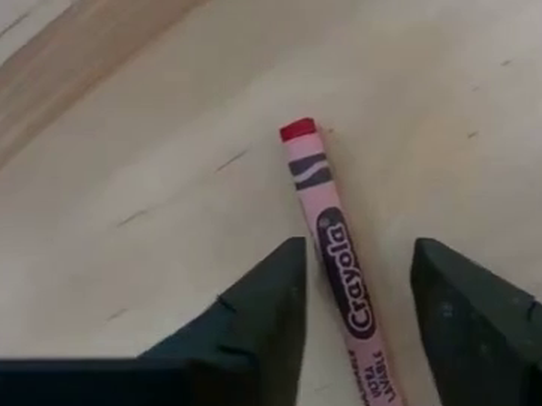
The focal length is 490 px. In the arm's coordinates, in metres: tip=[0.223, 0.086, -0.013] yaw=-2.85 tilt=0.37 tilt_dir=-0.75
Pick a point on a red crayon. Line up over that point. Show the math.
Red crayon: pixel (342, 261)
Spot straight below the gripper: (363, 259)
Error right in the image ≈ -0.004 m
Error up in the image ≈ 0.001 m
Image right, in the arm's axes = (cos(yaw), sin(yaw)) = (cos(-2.85), sin(-2.85)) = (-0.958, -0.287)
Image up, in the arm's axes = (-sin(yaw), cos(yaw)) = (0.287, -0.958)
Move = error right * image right + error up * image up = -0.004 * (-0.958, -0.287) + 0.001 * (0.287, -0.958) = (0.004, 0.000) m
Goal = tip + move = (0.223, 0.086) + (0.004, 0.000) = (0.227, 0.086) m
Length of the move = sqrt(0.004^2 + 0.000^2) = 0.004 m
Lined up to begin with (within 0.02 m)? 0.004 < 0.02, so yes
